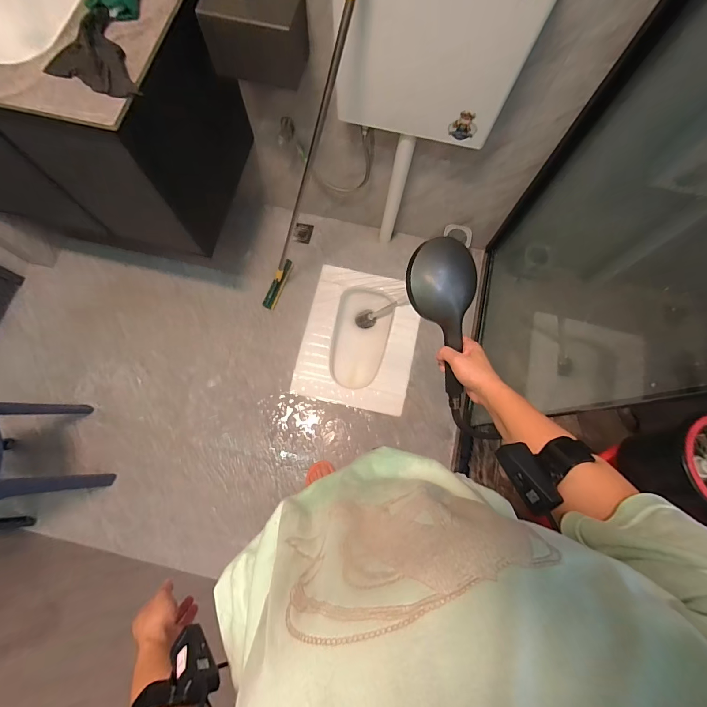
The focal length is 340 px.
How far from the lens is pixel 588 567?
0.615 feet

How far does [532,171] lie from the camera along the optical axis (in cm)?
103.7

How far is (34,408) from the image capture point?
1.107m

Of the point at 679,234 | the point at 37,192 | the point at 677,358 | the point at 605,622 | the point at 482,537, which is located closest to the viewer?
the point at 605,622

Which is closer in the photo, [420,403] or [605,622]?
[605,622]

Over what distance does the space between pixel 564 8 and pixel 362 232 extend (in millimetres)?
914

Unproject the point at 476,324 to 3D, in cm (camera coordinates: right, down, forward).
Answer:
(48.7, -11.6, 136.7)

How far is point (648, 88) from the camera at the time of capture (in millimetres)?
707

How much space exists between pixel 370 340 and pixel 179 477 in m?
0.905

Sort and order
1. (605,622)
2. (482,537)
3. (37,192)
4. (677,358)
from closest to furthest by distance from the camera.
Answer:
(605,622) → (482,537) → (37,192) → (677,358)

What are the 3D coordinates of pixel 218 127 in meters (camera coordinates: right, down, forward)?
(-0.346, -0.578, 0.883)

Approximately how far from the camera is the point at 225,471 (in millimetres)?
1245

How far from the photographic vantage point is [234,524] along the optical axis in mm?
1186

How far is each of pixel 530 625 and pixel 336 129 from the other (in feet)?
3.893

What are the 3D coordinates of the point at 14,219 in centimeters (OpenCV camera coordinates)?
(-118.9, -47.0, 121.1)

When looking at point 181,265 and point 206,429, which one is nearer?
point 206,429

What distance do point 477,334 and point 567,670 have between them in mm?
1299

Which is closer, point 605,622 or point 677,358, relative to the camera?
point 605,622

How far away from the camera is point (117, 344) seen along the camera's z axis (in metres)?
1.347

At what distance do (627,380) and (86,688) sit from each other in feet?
5.683

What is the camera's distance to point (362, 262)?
4.866 ft

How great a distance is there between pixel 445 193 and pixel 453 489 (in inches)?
42.93

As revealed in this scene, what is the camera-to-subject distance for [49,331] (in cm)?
136.6
